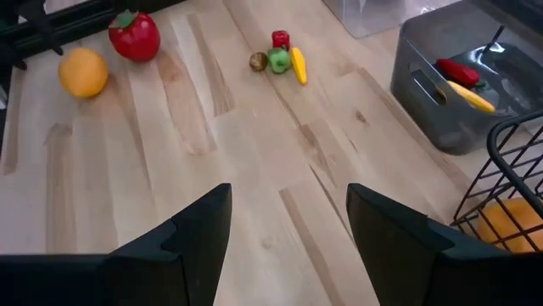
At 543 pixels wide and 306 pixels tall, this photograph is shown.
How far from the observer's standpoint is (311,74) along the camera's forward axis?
376 mm

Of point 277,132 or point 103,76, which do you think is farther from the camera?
point 103,76

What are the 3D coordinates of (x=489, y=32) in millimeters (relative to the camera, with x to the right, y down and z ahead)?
(279, -150, 345)

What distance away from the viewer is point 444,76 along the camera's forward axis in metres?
0.343

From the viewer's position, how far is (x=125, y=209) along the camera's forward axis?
1.012ft

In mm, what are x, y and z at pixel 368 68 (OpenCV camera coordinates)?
(133, -111, 369)

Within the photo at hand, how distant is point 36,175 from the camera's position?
0.345 meters

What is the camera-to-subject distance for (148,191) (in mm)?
316

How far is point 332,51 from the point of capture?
1.289ft

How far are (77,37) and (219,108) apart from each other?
1.074 ft

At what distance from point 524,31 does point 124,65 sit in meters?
0.556

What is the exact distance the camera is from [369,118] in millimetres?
330

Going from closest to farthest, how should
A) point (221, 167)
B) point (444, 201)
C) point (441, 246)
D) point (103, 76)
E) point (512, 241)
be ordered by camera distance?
point (441, 246) → point (512, 241) → point (444, 201) → point (221, 167) → point (103, 76)

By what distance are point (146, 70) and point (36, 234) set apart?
0.255m

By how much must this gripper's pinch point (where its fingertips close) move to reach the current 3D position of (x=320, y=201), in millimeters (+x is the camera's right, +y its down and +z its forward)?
(42, 34, 178)

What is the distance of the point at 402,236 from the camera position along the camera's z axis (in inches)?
2.81

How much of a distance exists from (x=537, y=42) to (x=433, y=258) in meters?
0.438

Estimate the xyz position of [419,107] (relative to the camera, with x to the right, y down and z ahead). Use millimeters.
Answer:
(164, -48, 300)

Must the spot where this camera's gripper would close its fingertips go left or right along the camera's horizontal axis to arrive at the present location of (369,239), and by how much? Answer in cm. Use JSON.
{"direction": "right", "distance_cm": 2.2}

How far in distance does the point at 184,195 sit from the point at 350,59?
11.07 inches

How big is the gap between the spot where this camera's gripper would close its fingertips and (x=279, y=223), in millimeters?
180

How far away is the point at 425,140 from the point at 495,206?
103mm

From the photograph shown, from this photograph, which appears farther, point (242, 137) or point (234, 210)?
point (242, 137)

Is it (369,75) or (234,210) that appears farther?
(369,75)

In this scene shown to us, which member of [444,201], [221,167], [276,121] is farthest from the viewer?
[276,121]

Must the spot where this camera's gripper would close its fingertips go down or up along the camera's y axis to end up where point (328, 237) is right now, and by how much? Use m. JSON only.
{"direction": "down", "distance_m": 0.065}

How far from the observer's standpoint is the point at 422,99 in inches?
11.36
